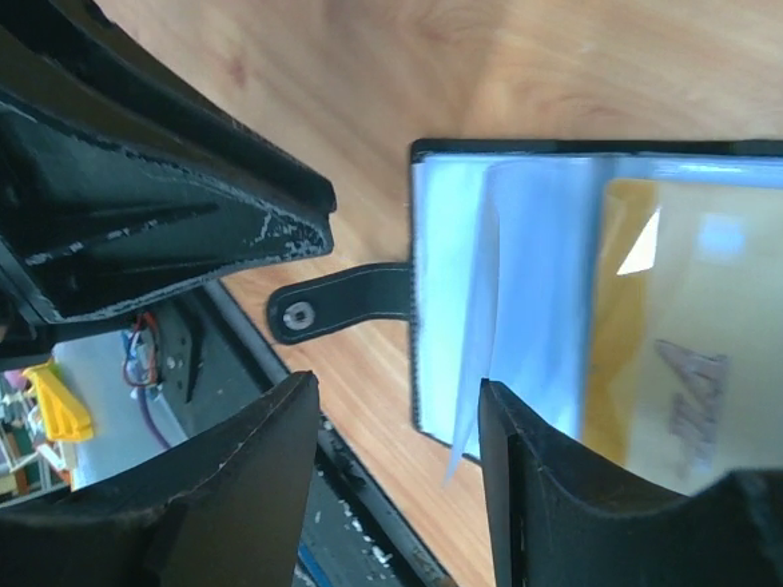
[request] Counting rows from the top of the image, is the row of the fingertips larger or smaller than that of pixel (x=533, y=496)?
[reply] smaller
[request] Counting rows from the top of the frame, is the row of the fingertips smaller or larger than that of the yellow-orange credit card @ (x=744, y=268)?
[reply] larger
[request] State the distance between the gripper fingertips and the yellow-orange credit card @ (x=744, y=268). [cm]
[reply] 8.4 centimeters
